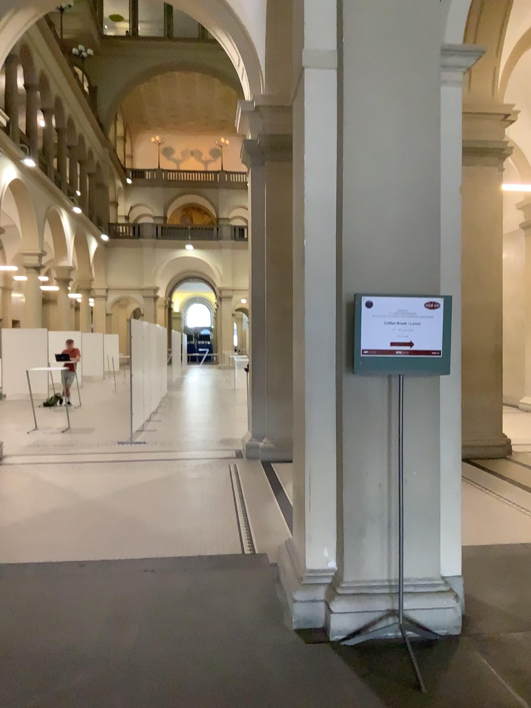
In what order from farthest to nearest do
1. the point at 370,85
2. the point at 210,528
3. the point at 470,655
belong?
the point at 210,528, the point at 370,85, the point at 470,655

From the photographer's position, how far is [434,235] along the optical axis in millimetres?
3334

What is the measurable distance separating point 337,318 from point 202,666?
1.88 meters

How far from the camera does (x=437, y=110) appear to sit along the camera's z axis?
3.32 meters

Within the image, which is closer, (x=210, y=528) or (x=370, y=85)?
(x=370, y=85)

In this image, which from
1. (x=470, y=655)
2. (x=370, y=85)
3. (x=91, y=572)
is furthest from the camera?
(x=91, y=572)

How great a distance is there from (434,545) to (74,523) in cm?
281

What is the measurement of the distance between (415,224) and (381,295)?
0.46m

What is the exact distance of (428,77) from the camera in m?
3.26

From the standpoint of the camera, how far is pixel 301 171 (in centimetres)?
339

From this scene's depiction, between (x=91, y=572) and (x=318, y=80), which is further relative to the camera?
(x=91, y=572)

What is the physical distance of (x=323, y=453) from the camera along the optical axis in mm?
3314

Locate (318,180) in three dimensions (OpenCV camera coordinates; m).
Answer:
(0.30, -0.93, 3.32)

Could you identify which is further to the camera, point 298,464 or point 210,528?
point 210,528

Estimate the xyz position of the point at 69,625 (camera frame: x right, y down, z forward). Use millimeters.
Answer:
(-1074, 1534, 3262)

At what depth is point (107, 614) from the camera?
11.1 ft

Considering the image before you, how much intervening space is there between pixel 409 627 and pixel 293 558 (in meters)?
0.72

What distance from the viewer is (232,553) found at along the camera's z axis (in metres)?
4.32

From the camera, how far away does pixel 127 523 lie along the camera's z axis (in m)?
4.72

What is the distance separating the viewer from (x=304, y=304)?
3.36 m

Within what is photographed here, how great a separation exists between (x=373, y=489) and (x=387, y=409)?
17.7 inches

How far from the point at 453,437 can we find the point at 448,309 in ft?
2.63

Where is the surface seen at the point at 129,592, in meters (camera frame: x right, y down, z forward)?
(-0.83, 1.52, 3.68)
